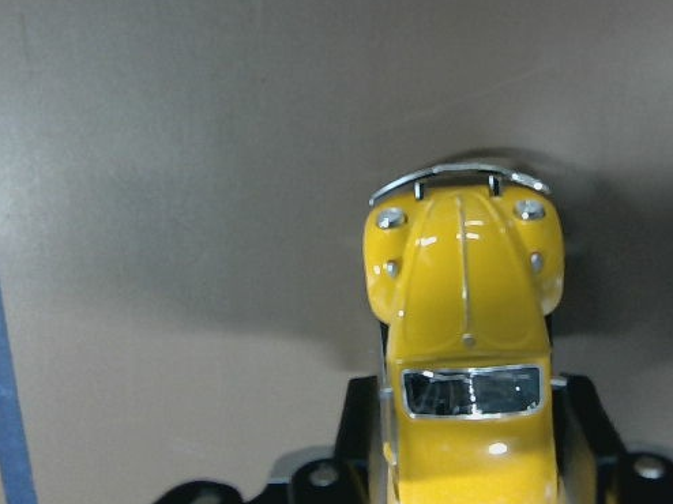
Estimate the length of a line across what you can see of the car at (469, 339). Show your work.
Physical size ≈ 3.6 cm
Endpoints: (383, 339), (551, 339)
Size in pixels = 551 - 383 = 168 px
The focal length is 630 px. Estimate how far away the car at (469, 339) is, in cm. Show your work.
Depth = focal length × physical size / size in pixels = 630 × 3.6 / 168 = 13.5 cm
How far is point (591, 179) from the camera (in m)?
0.166
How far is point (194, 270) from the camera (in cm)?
17.5
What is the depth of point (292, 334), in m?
0.179
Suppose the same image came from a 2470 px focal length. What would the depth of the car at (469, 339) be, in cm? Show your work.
Depth = focal length × physical size / size in pixels = 2470 × 3.6 / 168 = 52.9 cm
